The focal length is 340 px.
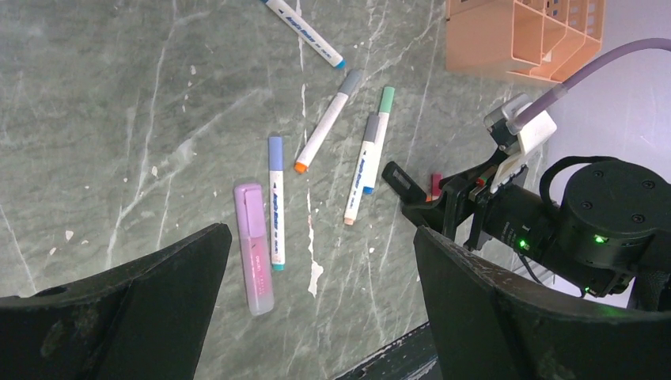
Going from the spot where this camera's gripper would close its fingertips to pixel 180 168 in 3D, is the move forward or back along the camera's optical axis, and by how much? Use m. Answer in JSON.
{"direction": "forward", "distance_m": 0.114}

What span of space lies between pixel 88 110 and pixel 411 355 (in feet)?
1.51

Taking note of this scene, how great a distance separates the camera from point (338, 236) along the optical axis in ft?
1.21

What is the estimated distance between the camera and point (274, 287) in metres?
0.33

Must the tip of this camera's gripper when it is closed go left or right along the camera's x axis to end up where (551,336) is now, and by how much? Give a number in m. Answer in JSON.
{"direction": "right", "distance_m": 0.042}

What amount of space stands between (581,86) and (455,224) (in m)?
0.58

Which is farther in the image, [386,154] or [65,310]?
[386,154]

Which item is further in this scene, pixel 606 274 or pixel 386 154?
pixel 386 154

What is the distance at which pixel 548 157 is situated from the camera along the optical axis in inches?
27.81

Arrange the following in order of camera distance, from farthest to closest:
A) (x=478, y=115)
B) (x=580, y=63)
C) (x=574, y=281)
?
1. (x=580, y=63)
2. (x=478, y=115)
3. (x=574, y=281)

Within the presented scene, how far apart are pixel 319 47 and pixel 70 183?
230mm

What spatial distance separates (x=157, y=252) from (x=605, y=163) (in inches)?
11.22

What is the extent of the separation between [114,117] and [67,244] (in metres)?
0.09

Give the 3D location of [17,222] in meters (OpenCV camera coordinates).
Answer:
(-0.195, 0.019, 0.208)

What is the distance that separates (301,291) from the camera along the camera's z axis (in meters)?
0.35

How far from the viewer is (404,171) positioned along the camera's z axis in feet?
1.40

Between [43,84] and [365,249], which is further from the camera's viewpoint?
[365,249]

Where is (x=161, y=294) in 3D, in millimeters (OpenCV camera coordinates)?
(-47, 28, 93)

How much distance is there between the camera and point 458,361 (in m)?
0.10

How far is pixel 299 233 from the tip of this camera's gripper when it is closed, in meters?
0.19

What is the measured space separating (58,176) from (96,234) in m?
0.04

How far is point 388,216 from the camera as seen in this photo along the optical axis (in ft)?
1.36

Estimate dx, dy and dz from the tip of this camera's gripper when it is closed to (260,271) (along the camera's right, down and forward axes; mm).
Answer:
(-59, 53, 151)

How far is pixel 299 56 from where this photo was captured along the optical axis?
1.044 ft

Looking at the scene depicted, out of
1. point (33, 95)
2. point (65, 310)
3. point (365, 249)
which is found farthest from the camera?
point (365, 249)

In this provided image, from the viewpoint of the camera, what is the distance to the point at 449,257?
105 millimetres

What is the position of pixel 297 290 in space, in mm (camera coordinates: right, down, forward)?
(-37, 98, 344)
